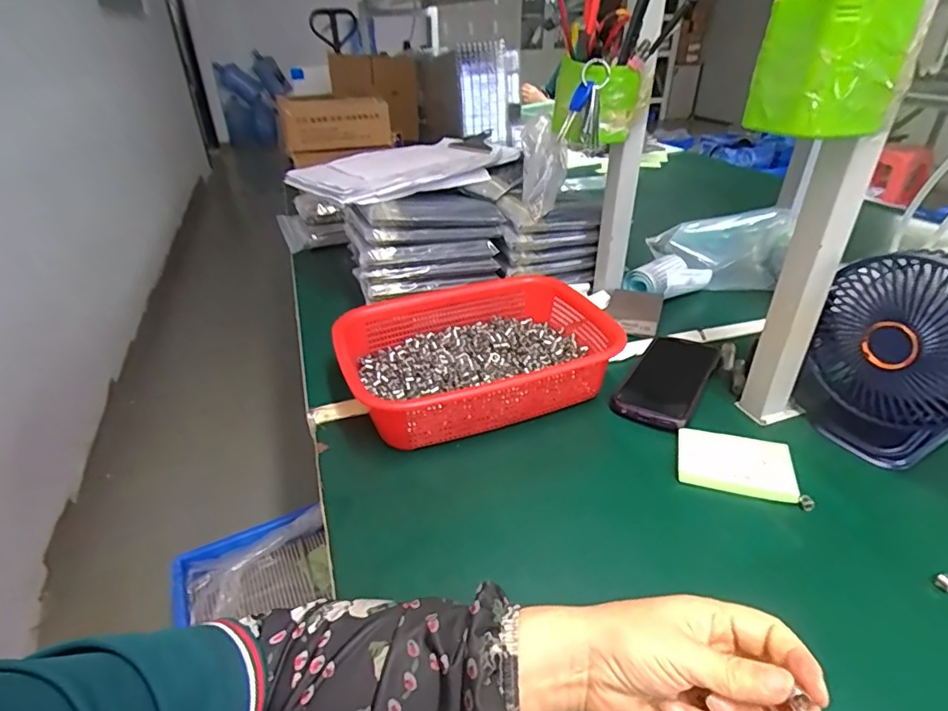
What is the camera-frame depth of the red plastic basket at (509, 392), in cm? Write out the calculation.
Edges: (351, 394), (622, 327)
Physical span across the view ≈ 31.0 cm
Apparent span = √((622 - 351)² + (394 - 327)²) = 279 px
Focal length ≈ 520 px
Distance = focal length · physical span / apparent span = 520 · 31.0 / 279 = 57.8 cm
